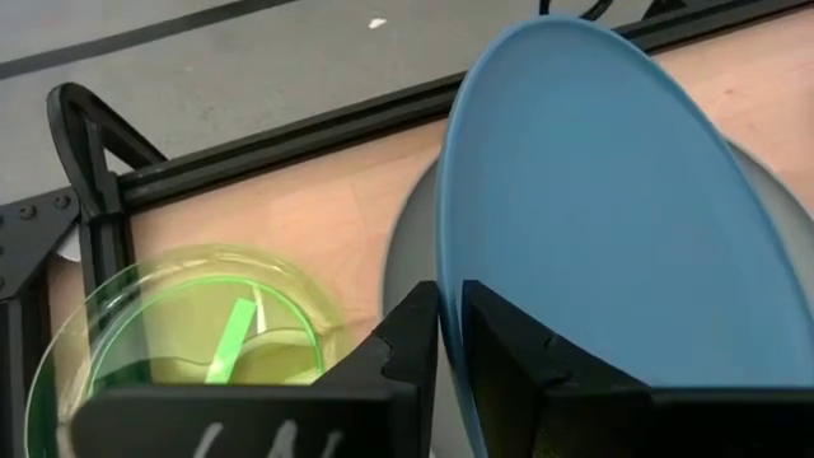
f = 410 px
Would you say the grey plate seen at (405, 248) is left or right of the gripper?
Left
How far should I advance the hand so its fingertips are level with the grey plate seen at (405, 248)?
About 13 centimetres
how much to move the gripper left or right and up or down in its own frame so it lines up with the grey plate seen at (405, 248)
Left by 1 centimetre / down by 4 centimetres
